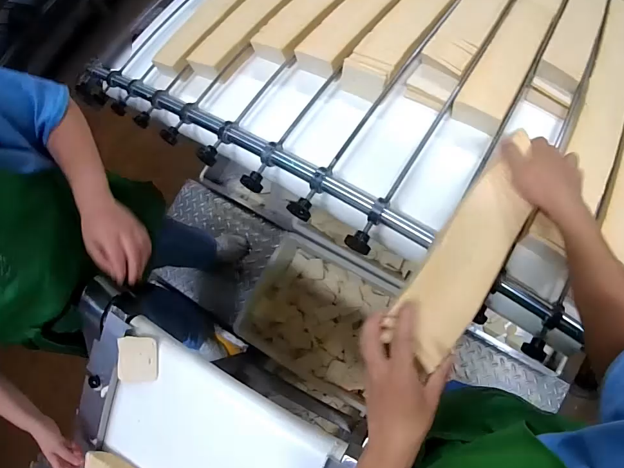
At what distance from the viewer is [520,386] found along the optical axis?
1205 millimetres

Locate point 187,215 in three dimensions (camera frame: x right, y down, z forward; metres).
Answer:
(-0.551, -0.091, 1.687)

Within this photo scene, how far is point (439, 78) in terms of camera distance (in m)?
0.590

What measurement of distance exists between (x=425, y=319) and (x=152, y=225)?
28.84 inches

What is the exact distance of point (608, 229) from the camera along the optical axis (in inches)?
17.12

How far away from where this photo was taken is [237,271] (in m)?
1.558

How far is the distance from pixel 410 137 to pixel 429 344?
13.22 inches

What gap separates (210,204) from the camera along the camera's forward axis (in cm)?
165.7

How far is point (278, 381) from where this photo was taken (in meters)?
1.448

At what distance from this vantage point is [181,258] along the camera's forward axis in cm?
119.6

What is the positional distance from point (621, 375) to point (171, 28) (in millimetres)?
1068

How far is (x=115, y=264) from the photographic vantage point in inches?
19.26

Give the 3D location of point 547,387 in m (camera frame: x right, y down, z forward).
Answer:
(0.859, 0.554, 1.185)

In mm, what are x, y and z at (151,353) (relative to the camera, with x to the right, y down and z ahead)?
(-277, 191, 610)

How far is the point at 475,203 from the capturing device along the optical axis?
43.4 centimetres

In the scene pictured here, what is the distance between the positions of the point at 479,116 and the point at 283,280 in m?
1.057
